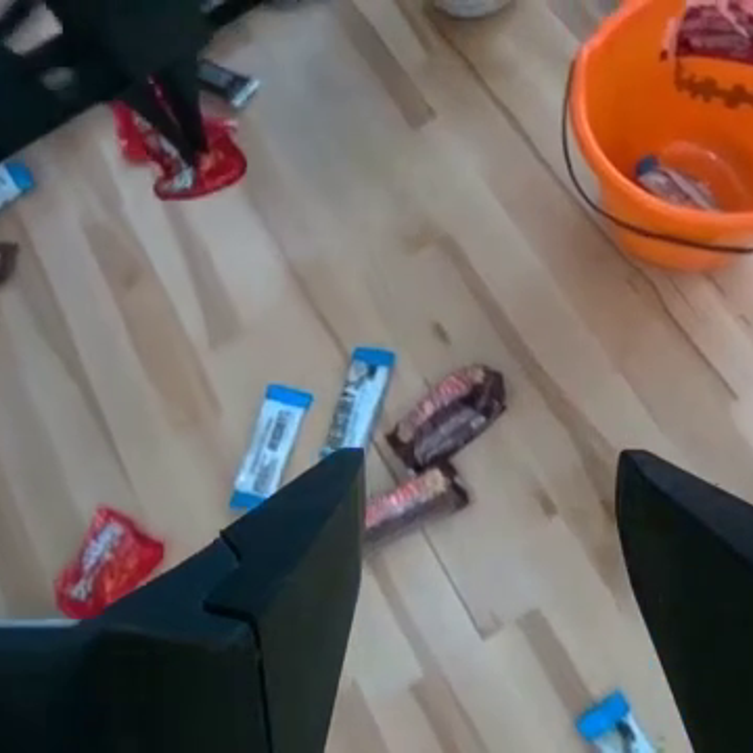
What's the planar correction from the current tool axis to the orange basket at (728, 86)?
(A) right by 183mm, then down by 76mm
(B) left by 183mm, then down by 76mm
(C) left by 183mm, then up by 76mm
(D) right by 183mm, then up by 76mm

D

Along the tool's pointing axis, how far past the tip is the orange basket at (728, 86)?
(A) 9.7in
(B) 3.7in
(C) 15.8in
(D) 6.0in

C

